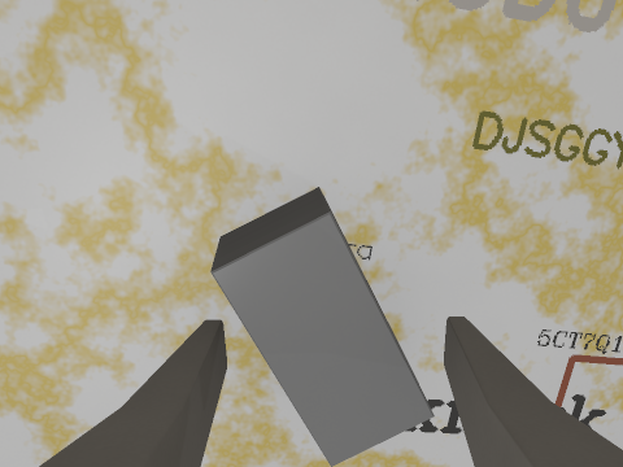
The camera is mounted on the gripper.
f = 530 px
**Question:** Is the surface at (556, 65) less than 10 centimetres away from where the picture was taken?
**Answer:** No

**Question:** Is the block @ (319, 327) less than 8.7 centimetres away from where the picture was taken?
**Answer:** No

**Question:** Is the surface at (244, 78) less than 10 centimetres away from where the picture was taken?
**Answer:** No

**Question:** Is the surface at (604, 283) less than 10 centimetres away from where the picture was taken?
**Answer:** No

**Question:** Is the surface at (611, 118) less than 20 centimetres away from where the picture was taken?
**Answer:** Yes

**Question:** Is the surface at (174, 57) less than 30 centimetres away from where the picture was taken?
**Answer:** Yes

